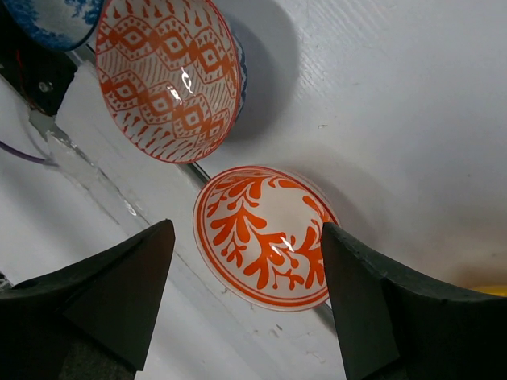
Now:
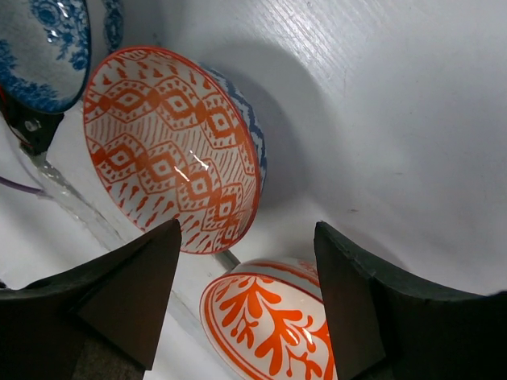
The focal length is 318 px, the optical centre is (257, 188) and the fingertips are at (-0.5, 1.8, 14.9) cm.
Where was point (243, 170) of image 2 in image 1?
[229, 96]
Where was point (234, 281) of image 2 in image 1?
[223, 198]
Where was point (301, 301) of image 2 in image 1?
[284, 222]
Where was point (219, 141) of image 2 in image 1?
[209, 75]
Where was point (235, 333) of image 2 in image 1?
[225, 253]
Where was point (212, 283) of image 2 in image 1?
[203, 191]
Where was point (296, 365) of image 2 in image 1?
[281, 280]
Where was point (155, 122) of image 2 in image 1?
[154, 63]
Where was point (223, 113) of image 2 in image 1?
[212, 49]
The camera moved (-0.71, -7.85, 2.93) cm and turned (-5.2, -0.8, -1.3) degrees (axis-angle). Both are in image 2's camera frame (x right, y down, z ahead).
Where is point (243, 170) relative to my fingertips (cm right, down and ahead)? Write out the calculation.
Same point in image 1: (229, 96)
Lens distortion: small
Without the rotation = (229, 96) rotated by (5.2, 0.8, 1.3) degrees = (235, 63)
Parallax in y = 63 - 170 = -107 px
Pixels from centre = 63 - 188 = -125 px
Depth = (focal length × move down - pixels from centre × move ahead) / parallax = (318 × (-7.85) - (-125) × 2.93) / (-107) = (-2496.3 - (-366.25)) / (-107) = -2130.05 / (-107) = 19.9 cm
Right of the camera = (x - centre x) × depth / focal length = (243 - 257) × 19.9 / 318 = -0.9 cm
Down from the camera = (y - centre y) × depth / focal length = (170 - 188) × 19.9 / 318 = -1.1 cm
Offset = (right, down, depth) - fingertips = (-0.9, -1.1, 19.9) - (-0.5, 1.8, 14.9) = (-0.4, -2.9, 5.0) cm
If I closed now, would that point be between the fingertips? no
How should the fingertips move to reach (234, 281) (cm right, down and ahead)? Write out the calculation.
Same point in image 1: (223, 198)
Lens distortion: small
Without the rotation = (223, 198) rotated by (5.2, 0.8, 1.3) degrees = (228, 168)
Parallax in y = 168 - 281 = -113 px
Pixels from centre = 168 - 188 = -20 px
Depth = (focal length × move down - pixels from centre × move ahead) / parallax = (318 × (-7.85) - (-20) × 2.93) / (-113) = (-2496.3 - (-58.6)) / (-113) = -2437.7 / (-113) = 21.6 cm
Right of the camera = (x - centre x) × depth / focal length = (234 - 257) × 21.6 / 318 = -1.6 cm
Down from the camera = (y - centre y) × depth / focal length = (281 - 188) × 21.6 / 318 = 6.3 cm
Offset = (right, down, depth) - fingertips = (-1.6, 6.3, 21.6) - (-0.5, 1.8, 14.9) = (-1.1, 4.5, 6.7) cm
If I closed now, would that point be between the fingertips? no
